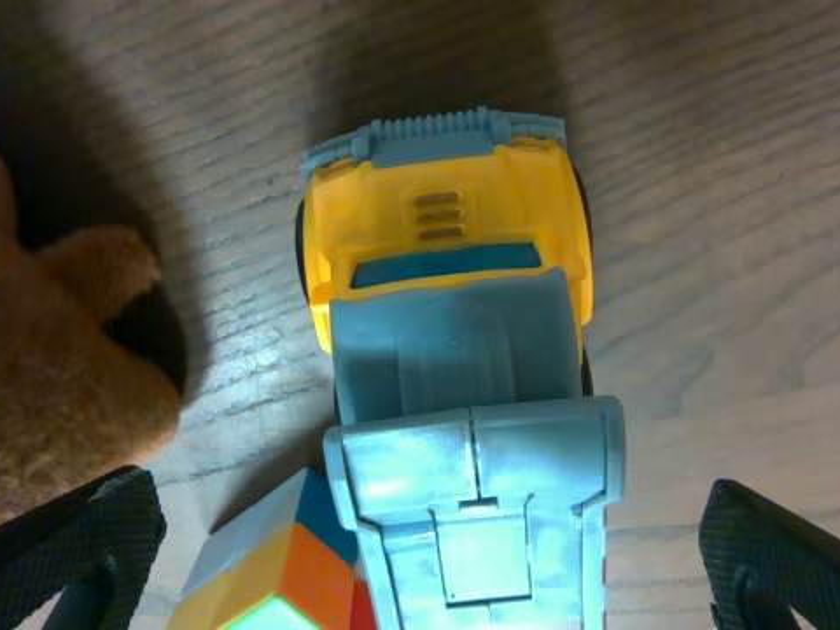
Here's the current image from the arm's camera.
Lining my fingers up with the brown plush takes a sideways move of 81 mm left.
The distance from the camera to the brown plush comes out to 112 mm.
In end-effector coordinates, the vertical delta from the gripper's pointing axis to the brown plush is 8 mm up.
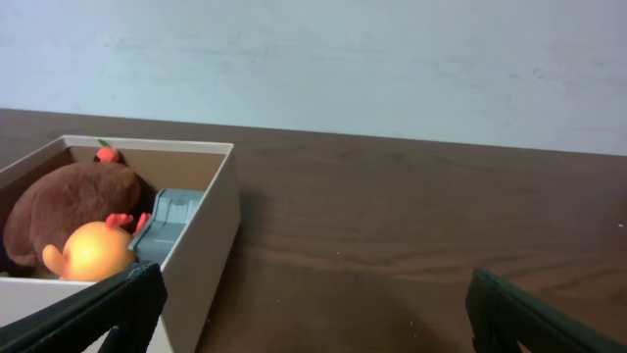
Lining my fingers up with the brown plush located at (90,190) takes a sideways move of 193 mm left.
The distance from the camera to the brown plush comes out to 275 mm.
